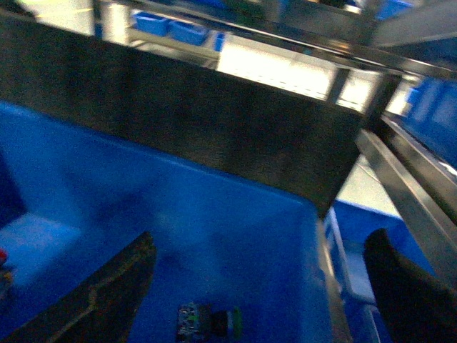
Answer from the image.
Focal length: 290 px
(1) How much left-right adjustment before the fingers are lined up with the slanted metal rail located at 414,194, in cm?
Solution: 22.6cm to the right
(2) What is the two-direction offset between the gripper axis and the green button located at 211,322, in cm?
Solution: 3.6cm to the left / 23.8cm down
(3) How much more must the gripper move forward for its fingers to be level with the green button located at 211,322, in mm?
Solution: 124mm
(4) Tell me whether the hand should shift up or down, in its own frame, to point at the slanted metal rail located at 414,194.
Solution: down
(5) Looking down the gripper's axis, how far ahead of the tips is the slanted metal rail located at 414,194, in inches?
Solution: 9.5in
